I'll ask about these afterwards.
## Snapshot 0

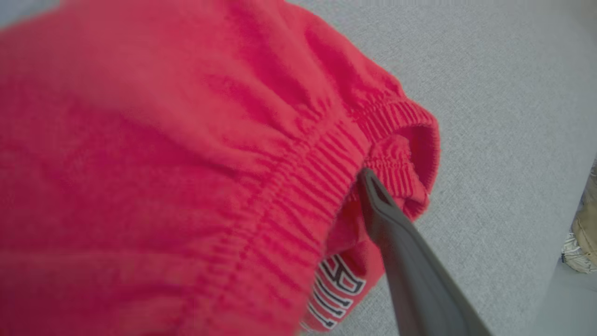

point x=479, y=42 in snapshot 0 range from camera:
21.2 centimetres
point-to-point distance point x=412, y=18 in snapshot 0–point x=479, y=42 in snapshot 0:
7.0 centimetres
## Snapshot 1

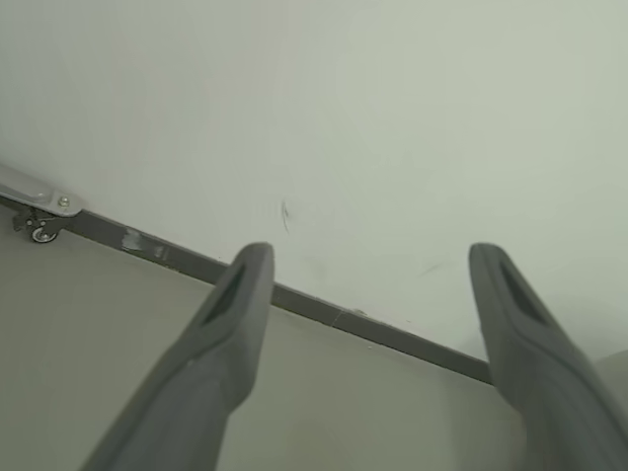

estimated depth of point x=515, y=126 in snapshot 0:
18.8 centimetres
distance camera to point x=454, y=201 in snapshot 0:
16.2 centimetres
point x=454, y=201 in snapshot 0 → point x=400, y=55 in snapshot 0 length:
12.4 centimetres
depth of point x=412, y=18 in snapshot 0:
20.6 centimetres
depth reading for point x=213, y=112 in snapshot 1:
71.7 centimetres
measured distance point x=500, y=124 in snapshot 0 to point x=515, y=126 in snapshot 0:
1.6 centimetres
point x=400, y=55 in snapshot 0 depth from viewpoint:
18.8 centimetres
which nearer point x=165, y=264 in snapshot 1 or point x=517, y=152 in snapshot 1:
point x=517, y=152 in snapshot 1
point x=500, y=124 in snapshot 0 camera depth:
18.6 centimetres
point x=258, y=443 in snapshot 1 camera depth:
67.4 centimetres
